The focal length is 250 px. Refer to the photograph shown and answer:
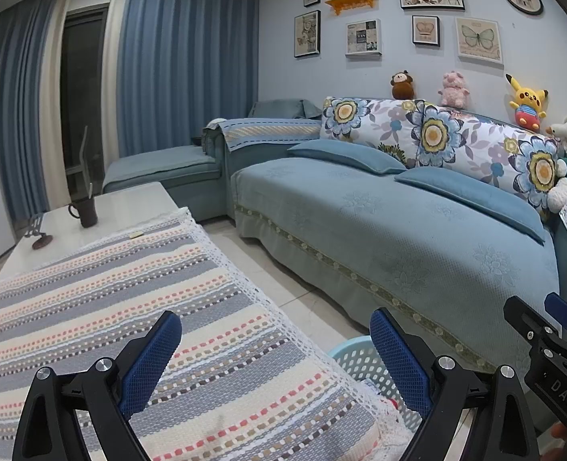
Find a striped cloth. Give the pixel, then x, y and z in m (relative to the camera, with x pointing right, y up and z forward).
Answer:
[136, 320], at (-0.226, -0.137, 0.314)

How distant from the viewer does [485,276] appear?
0.429 m

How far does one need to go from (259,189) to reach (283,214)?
0.637ft

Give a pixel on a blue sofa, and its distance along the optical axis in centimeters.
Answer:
(397,236), 62.2 centimeters

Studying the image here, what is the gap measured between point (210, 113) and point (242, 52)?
81.7 centimetres

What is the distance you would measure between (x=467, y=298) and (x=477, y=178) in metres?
0.622

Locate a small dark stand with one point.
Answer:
[38,236]

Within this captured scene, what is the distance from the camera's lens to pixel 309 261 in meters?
0.953

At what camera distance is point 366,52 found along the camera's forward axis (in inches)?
52.29

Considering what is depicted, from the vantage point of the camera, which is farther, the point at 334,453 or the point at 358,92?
the point at 358,92

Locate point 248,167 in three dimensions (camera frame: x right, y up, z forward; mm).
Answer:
(-181, 328, 1243)

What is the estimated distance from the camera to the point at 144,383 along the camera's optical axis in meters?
0.065

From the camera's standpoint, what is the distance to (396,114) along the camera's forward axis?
3.580 ft

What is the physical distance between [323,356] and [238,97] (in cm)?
268.4

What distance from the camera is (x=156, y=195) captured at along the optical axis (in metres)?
0.919

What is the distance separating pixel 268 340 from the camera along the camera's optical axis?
0.995ft

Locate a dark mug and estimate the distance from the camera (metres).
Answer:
[86, 212], 0.626 metres

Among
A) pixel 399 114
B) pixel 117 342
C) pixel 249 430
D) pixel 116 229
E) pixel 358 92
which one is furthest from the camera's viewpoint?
pixel 358 92

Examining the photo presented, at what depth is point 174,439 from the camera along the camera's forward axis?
163 millimetres

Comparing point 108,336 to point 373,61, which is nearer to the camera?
point 108,336

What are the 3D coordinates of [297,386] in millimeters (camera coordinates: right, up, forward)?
(17, -176, 240)
